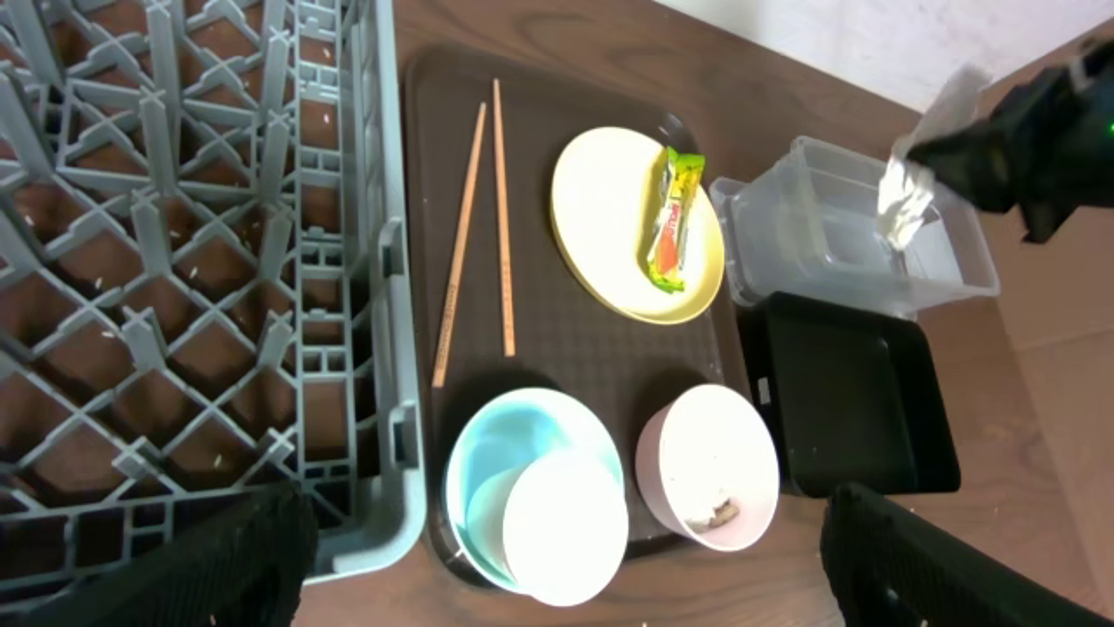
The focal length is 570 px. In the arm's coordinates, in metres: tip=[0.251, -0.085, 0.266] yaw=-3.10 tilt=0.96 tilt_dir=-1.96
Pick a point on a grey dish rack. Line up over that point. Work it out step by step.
Grey dish rack: pixel (211, 368)
Spot straight below the gripper: (309, 531)
Error right in the image: about -0.065 m
Error up in the image: about 0.083 m
Image right, in the arm's axes = (cos(yaw), sin(yaw)) = (cos(-3.10), sin(-3.10)) = (-0.999, -0.042)
Image up, in the arm's axes = (-sin(yaw), cos(yaw)) = (0.042, -0.999)
Move = error right * image right + error up * image up = -0.065 * (-0.999, -0.042) + 0.083 * (0.042, -0.999) = (0.068, -0.080) m
Goal = tip + move = (0.251, -0.085) + (0.068, -0.080) = (0.319, -0.165) m
Length of the move = sqrt(0.068^2 + (-0.080)^2) = 0.105 m
Lined up already (within 0.02 m)? 0.105 >= 0.02, so no
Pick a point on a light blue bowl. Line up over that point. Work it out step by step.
Light blue bowl: pixel (535, 420)
Spot straight below the gripper: (309, 531)
Error right in the image: about 0.125 m
Error up in the image: about 0.071 m
Image right, in the arm's axes = (cos(yaw), sin(yaw)) = (cos(-3.10), sin(-3.10)) = (-0.999, -0.042)
Image up, in the arm's axes = (-sin(yaw), cos(yaw)) = (0.042, -0.999)
Move = error right * image right + error up * image up = 0.125 * (-0.999, -0.042) + 0.071 * (0.042, -0.999) = (-0.122, -0.076) m
Goal = tip + move = (0.251, -0.085) + (-0.122, -0.076) = (0.129, -0.161) m
Length of the move = sqrt((-0.122)^2 + (-0.076)^2) = 0.144 m
Lined up already (within 0.02 m)? 0.144 >= 0.02, so no
